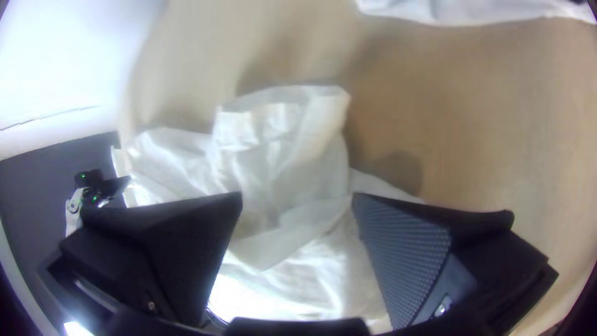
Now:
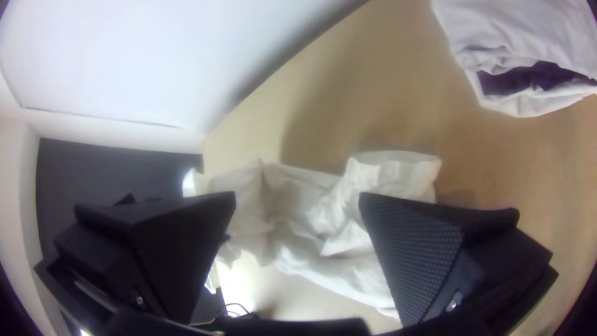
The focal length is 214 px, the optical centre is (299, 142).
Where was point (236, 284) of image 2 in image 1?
hidden
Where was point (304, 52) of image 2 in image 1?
out of view
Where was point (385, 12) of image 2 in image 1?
out of view
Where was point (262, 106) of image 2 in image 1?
[143, 66]
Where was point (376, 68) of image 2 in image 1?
out of view
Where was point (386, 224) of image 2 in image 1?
on the gripper
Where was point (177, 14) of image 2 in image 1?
out of view
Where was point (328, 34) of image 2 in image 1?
out of view
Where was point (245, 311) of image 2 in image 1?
hidden
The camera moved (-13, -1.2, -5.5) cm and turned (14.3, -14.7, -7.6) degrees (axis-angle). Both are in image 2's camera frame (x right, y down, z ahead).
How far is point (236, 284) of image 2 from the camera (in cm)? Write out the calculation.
Match in image 1: hidden, so can't triangulate
Estimated depth ~ 57.7 cm
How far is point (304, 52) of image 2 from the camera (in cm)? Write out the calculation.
Match in image 1: out of view, so can't triangulate
Estimated depth ~ 43.2 cm
